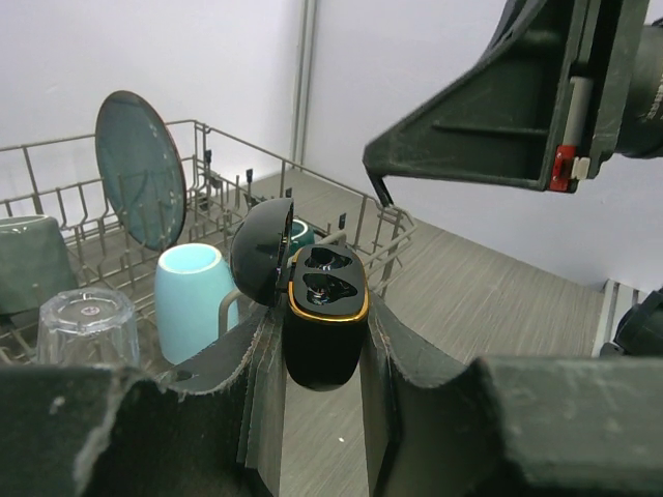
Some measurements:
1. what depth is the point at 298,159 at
roughly 101.5 centimeters
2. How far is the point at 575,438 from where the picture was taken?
roughly 3.0 centimeters
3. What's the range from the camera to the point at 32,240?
roughly 40.2 centimeters
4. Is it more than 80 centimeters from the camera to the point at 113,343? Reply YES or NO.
NO
